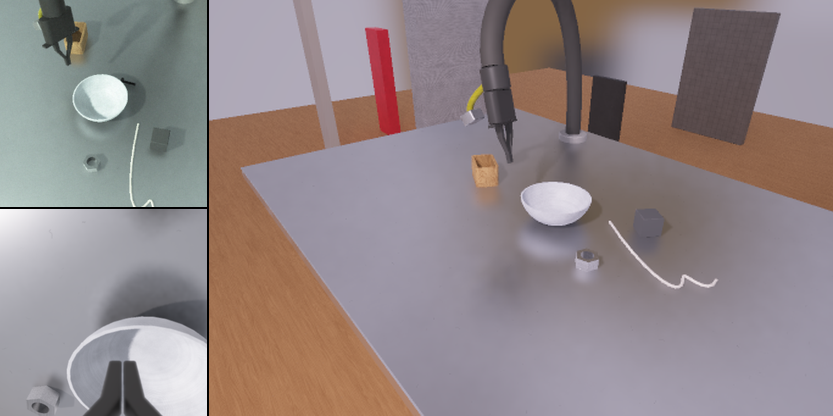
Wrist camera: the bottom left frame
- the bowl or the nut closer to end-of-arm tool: the bowl
